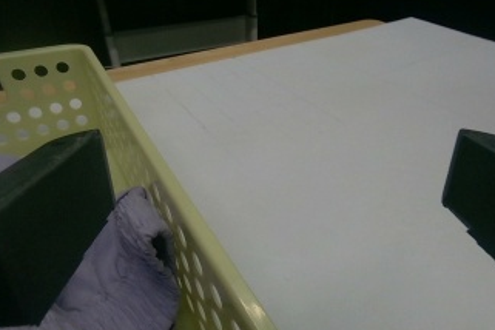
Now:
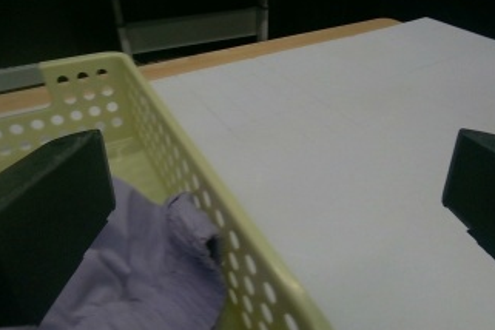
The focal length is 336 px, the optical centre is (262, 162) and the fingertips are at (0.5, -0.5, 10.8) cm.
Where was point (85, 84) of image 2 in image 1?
[44, 78]
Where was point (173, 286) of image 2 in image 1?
[122, 293]
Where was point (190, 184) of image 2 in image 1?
[144, 179]
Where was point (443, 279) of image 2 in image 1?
[437, 281]
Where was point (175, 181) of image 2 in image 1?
[133, 178]
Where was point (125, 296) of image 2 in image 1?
[61, 305]
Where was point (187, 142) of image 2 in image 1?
[143, 139]
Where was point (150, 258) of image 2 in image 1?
[98, 262]
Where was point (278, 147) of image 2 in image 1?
[256, 146]
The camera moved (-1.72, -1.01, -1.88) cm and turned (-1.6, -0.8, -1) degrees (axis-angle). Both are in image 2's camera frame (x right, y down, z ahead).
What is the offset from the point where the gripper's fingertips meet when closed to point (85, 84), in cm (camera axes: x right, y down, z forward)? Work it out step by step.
Match in image 1: (44, 78)
Lens distortion: small
Corrected for the turn = (44, 78) rotated by (1.6, 0.8, 1) degrees = (51, 65)
Shift in x = 51 - 85 = -34 px
Pixels from centre = 51 - 262 = -211 px
Depth = (focal length · move right - pixels from centre · move ahead) / shift = (336 · (-1.72) - (-211) · (-1.88)) / (-34) = (-577.92 - 396.68) / (-34) = -974.6 / (-34) = 28.7 cm
Right of the camera = (x - centre x) · depth / focal length = (85 - 262) · 28.7 / 336 = -15.1 cm
Down from the camera = (y - centre y) · depth / focal length = (84 - 162) · 28.7 / 336 = -6.7 cm
Offset = (right, down, depth) - fingertips = (-15.1, -6.7, 28.7) - (0.5, -0.5, 10.8) = (-15.6, -6.2, 17.9) cm
Between the fingers? no
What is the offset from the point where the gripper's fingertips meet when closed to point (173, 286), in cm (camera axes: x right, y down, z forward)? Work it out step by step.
Match in image 1: (122, 293)
Lens distortion: small
Corrected for the turn = (122, 293) rotated by (1.6, 0.8, 1) degrees = (127, 279)
Shift in x = 127 - 173 = -46 px
Pixels from centre = 127 - 262 = -135 px
Depth = (focal length · move right - pixels from centre · move ahead) / shift = (336 · (-1.72) - (-135) · (-1.88)) / (-46) = (-577.92 - 253.8) / (-46) = -831.72 / (-46) = 18.1 cm
Right of the camera = (x - centre x) · depth / focal length = (173 - 262) · 18.1 / 336 = -4.8 cm
Down from the camera = (y - centre y) · depth / focal length = (286 - 162) · 18.1 / 336 = 6.7 cm
Offset = (right, down, depth) - fingertips = (-4.8, 6.7, 18.1) - (0.5, -0.5, 10.8) = (-5.3, 7.2, 7.3) cm
Between the fingers? no
